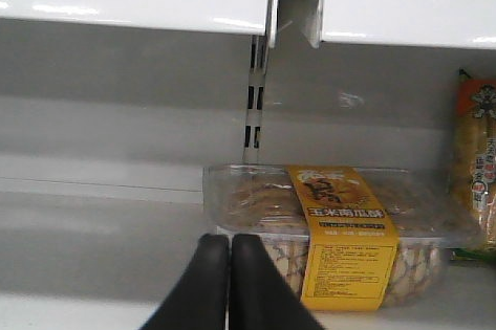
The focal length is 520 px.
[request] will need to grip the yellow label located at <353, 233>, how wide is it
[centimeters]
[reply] about 7.2 centimeters
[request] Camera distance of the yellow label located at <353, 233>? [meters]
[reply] about 0.424 meters
